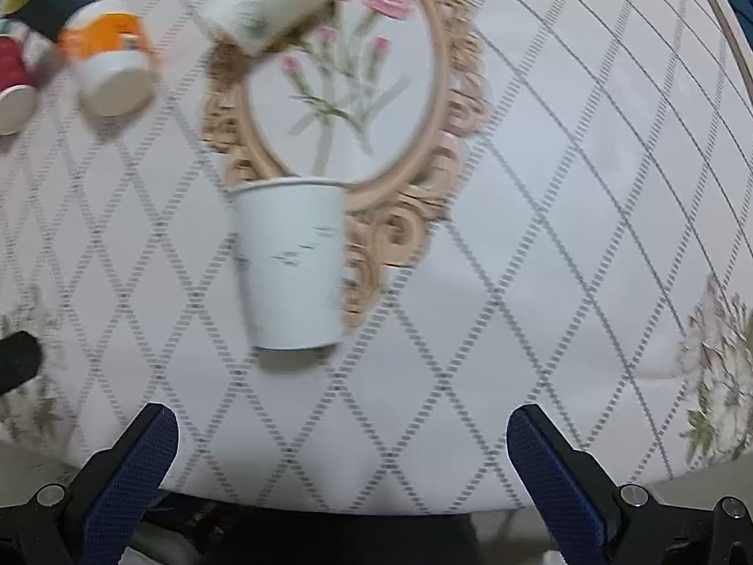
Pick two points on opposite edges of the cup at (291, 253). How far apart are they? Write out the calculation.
Actual size ≈ 9.7 cm
Opposite edges: (286, 177), (299, 351)
Size in the image = √((299 - 286)² + (351 - 177)²) = 174 px
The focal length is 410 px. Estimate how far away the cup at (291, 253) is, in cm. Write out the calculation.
Distance from the camera = focal length × actual size / size in the image = 410 × 9.7 / 174 = 22.9 cm
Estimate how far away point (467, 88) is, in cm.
25.8
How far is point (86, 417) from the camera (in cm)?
29.5
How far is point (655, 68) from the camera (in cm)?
23.5
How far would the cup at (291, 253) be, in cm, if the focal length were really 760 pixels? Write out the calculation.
Distance from the camera = focal length × actual size / size in the image = 760 × 9.7 / 174 = 42.4 cm
